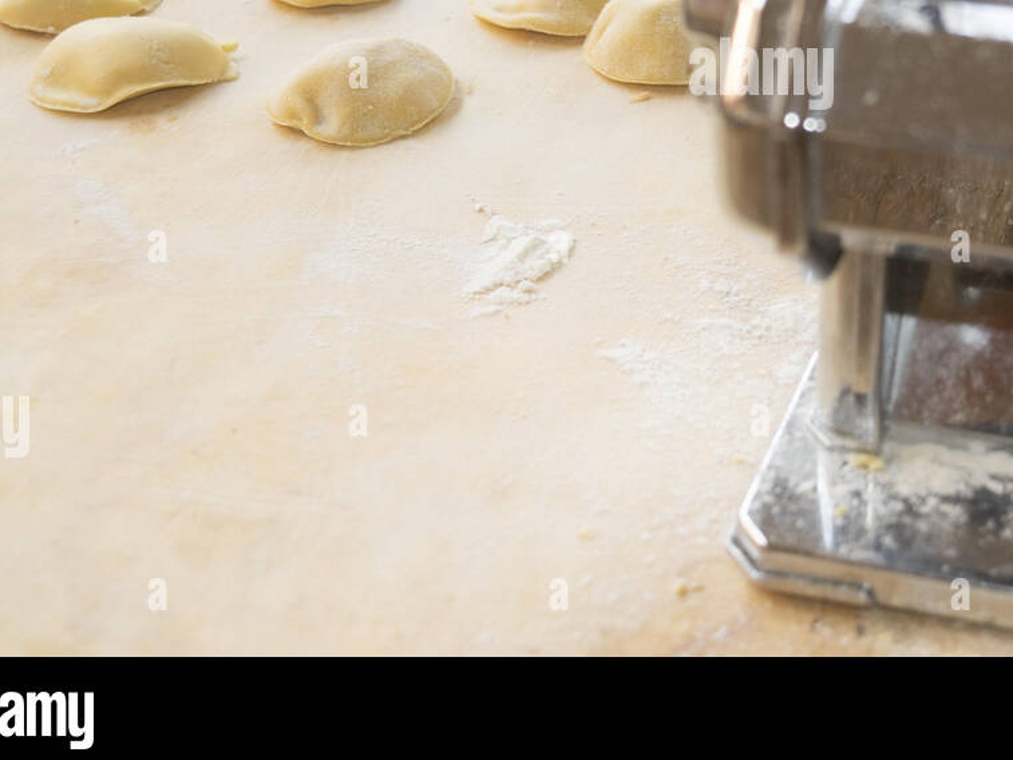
At its longest, the uncooked pasta dumpling seen at [123, 63] measures roughly 0.061 m.
In this image, the depth of the uncooked pasta dumpling seen at [123, 63] is roughly 0.684 m.
